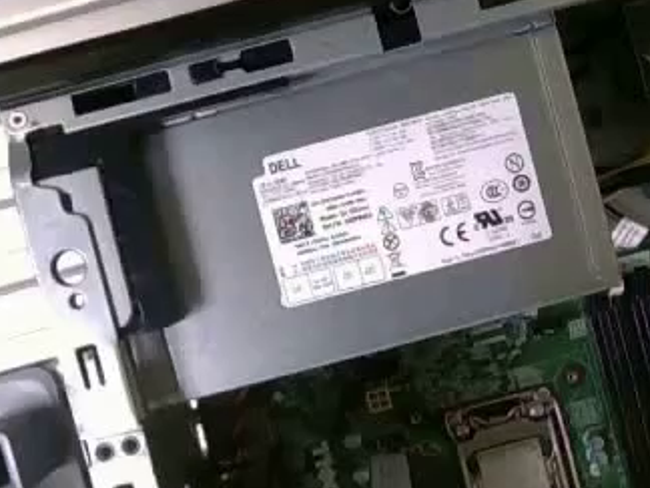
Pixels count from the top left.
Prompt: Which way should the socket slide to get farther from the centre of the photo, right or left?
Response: right

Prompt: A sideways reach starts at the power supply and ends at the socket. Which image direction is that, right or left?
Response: right

